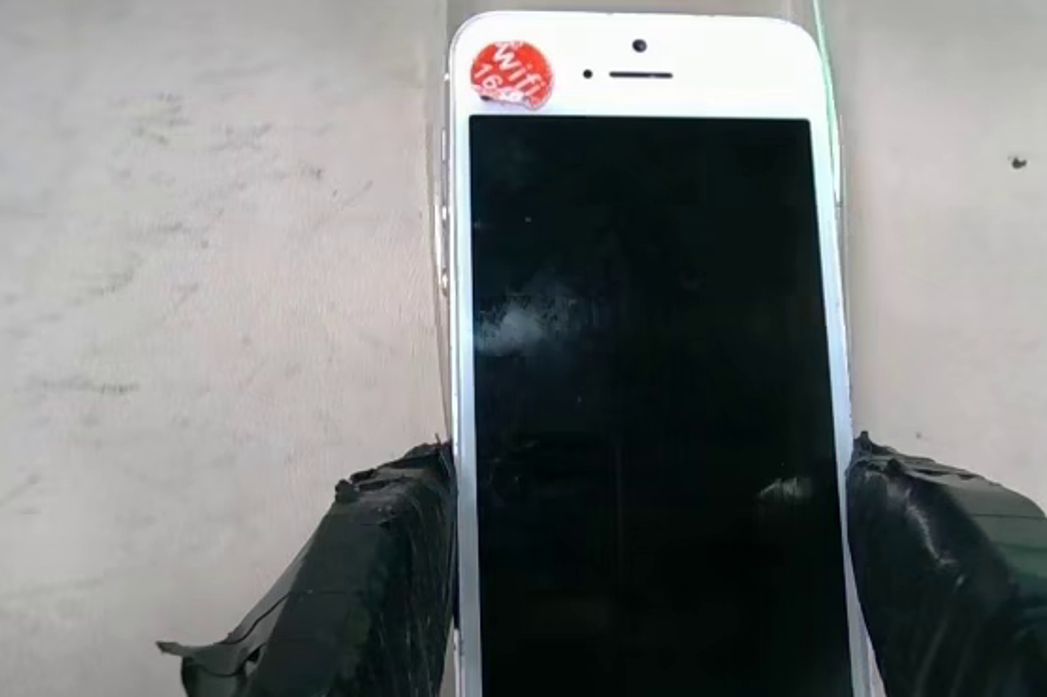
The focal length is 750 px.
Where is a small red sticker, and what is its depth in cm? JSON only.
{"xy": [513, 74], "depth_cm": 10.8}
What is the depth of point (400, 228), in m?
0.114
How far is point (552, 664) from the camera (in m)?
0.095
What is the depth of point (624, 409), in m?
0.101
